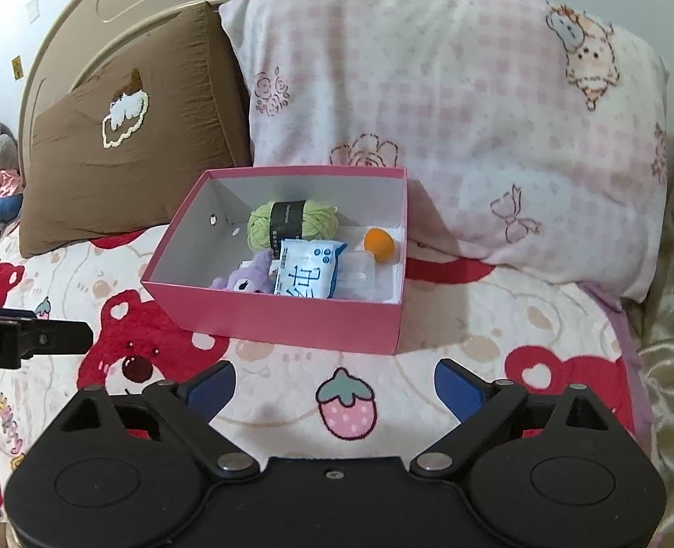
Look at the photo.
estimated 3D distance, the surface at x=464, y=151 to the surface at x=299, y=328: 11.6 inches.
distance from camera to the surface at x=89, y=163: 19.2 inches.
the surface at x=59, y=191 vs the surface at x=272, y=281 depth delta: 3.6 inches.
closer: the surface at x=299, y=328 or the surface at x=450, y=449: The surface at x=450, y=449.
